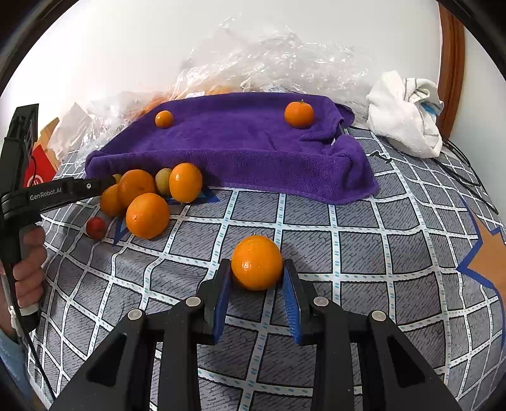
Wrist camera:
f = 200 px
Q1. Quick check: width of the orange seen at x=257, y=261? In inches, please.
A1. approx. 1.2 in

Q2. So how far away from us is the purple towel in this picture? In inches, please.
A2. approx. 9.0 in

